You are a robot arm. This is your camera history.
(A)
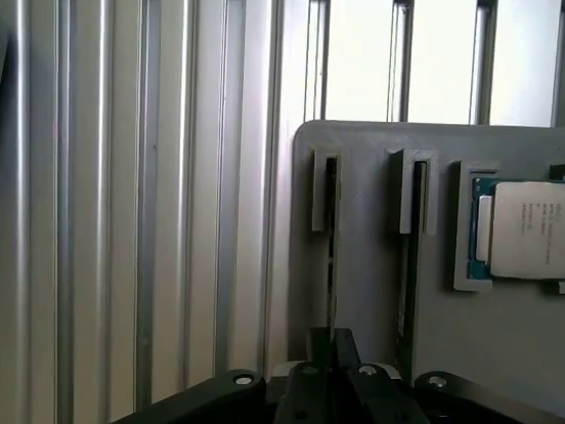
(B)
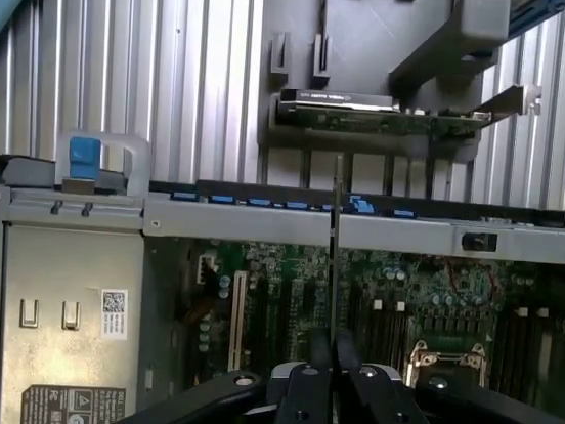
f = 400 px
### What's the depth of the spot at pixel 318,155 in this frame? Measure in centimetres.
37.2

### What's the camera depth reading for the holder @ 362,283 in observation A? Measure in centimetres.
18.8

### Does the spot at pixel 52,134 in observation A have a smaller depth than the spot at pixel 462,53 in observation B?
Yes

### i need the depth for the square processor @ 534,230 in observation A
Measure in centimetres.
17.0

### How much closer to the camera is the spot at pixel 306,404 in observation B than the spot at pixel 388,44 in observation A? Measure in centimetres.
10.4

